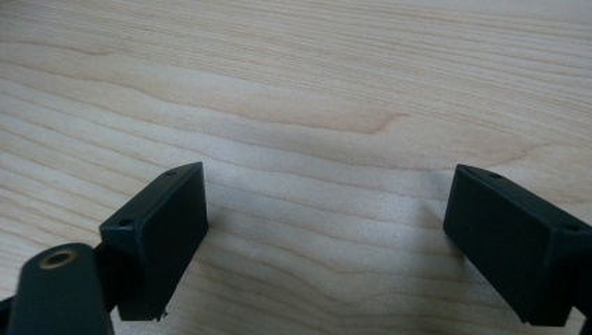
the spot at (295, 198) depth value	107 mm.
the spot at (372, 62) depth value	137 mm.
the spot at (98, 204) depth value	106 mm.
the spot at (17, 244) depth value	100 mm.
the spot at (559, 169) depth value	112 mm.
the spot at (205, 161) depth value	114 mm.
